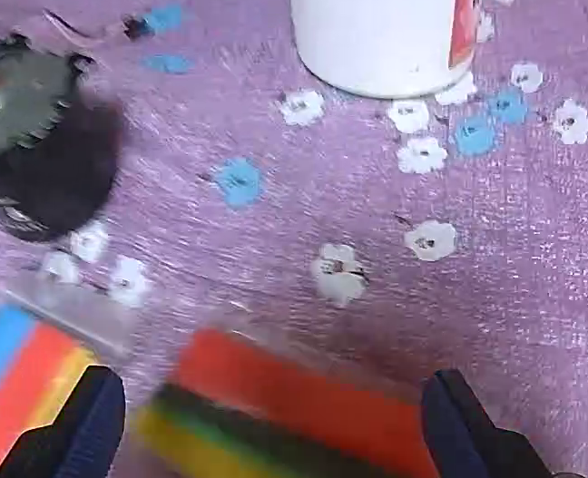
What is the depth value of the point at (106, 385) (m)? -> 0.107
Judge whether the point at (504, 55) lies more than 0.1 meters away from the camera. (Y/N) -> Y
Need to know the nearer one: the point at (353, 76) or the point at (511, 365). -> point at (511, 365)
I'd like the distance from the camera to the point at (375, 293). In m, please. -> 0.182
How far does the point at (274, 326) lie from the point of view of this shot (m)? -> 0.178
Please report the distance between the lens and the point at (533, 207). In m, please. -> 0.196
